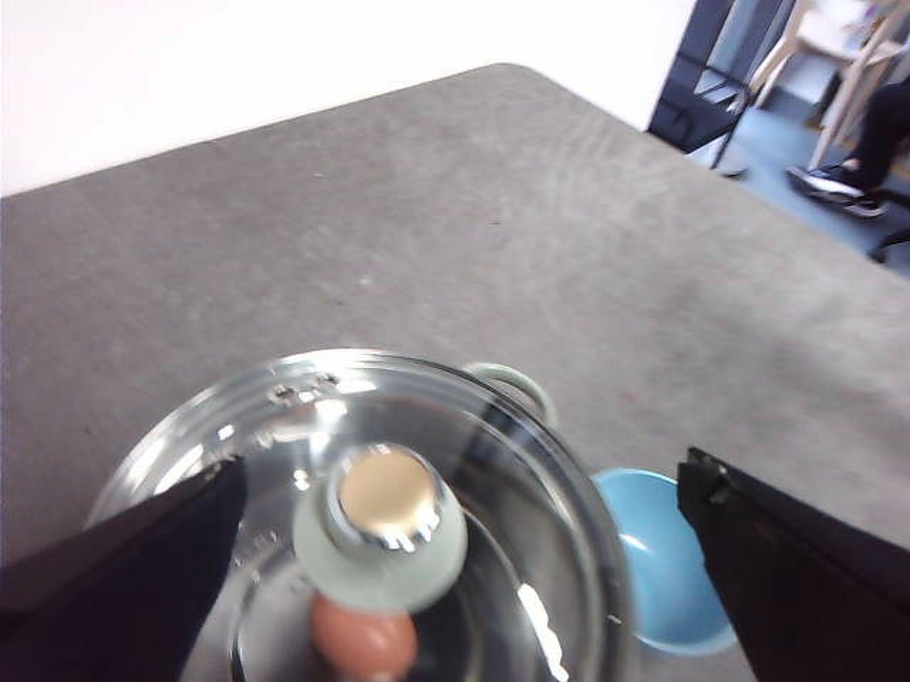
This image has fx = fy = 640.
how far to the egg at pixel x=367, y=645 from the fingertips Around 22.7 centimetres, I'd say.
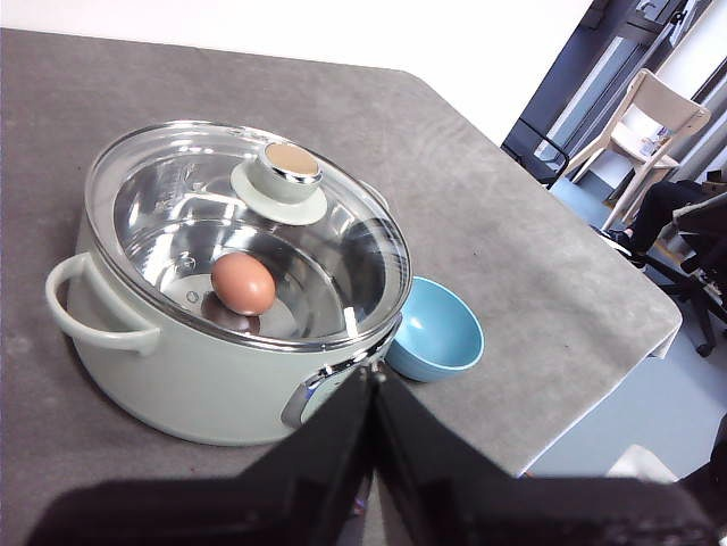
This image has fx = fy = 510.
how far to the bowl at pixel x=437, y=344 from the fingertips Around 42.0 centimetres, I'd say.
